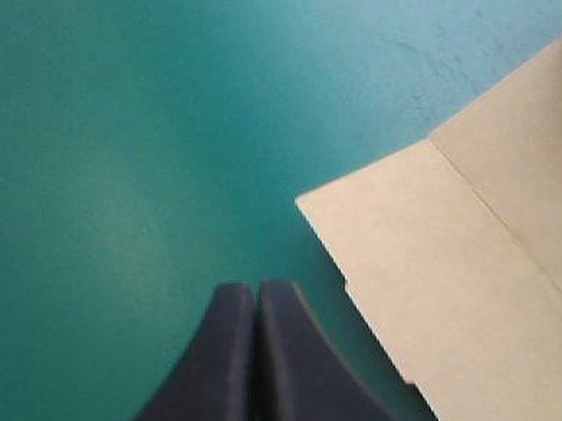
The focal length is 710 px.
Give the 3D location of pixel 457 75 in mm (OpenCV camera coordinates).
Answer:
(118, -91, 477)

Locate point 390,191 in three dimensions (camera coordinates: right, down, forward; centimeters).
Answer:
(6.6, -1.2, 43.6)

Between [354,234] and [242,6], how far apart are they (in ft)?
0.780

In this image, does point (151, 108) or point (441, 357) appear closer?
point (441, 357)

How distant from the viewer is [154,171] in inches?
20.98

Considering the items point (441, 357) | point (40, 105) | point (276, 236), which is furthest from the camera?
point (40, 105)

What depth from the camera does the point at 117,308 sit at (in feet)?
1.654

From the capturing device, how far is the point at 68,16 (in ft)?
2.037

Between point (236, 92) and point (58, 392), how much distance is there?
0.248 meters

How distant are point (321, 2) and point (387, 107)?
0.109m

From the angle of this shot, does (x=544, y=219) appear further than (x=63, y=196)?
No

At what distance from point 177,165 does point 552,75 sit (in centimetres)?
26.4

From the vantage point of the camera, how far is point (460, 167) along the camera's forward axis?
448 millimetres

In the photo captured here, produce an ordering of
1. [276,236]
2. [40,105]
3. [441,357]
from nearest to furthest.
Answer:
[441,357]
[276,236]
[40,105]

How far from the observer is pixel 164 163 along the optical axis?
0.533m

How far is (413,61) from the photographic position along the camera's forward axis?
1.614ft

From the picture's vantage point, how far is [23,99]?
0.604 metres

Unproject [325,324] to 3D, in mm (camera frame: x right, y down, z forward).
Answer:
(27, 70, 452)

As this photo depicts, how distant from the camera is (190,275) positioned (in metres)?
0.494

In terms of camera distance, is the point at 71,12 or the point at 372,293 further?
the point at 71,12

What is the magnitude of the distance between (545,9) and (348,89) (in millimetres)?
139

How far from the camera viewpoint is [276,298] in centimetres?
11.0

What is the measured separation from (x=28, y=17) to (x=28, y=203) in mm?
190
